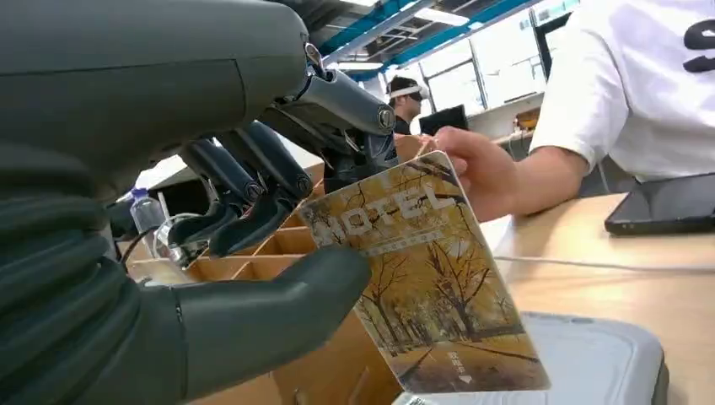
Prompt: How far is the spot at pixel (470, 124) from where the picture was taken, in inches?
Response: Its depth is about 110.7 inches.

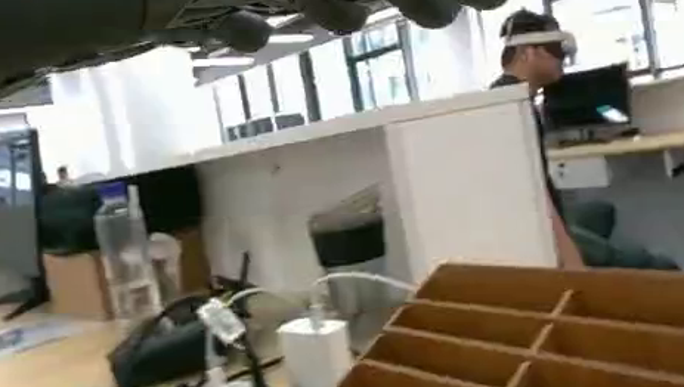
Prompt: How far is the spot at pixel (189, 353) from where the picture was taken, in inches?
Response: Its depth is about 25.9 inches.

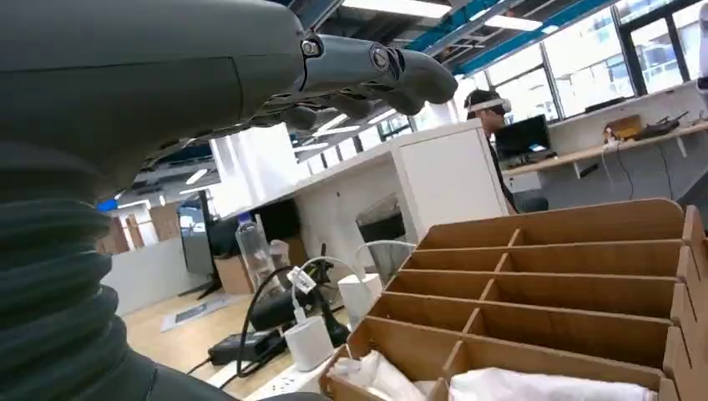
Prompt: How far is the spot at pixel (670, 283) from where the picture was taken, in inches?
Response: Its depth is about 6.5 inches.

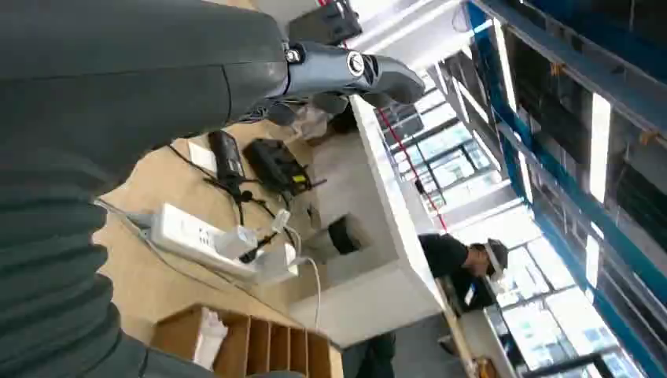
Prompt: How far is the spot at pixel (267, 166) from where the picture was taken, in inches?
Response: Its depth is about 27.8 inches.

